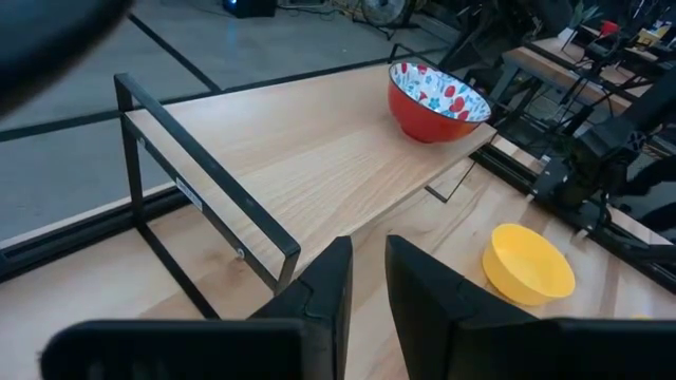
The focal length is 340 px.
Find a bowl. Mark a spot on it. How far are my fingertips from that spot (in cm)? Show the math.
Where the fingertips would meet: at (371, 253), depth ≈ 11.0 cm
Bowl: at (430, 121), depth ≈ 34.9 cm
Ahead = object depth - fingertip depth = 34.9 - 11.0 = 23.9 cm
Right of the fingertips ≈ 8.2 cm
Down from the fingertips ≈ -9.2 cm
Straight-line distance = √(ahead² + right² + down²) = √(23.9² + 8.2² + (-9.2)²) = 26.9 cm
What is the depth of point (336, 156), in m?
0.320
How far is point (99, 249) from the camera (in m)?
0.343
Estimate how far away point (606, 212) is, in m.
0.618
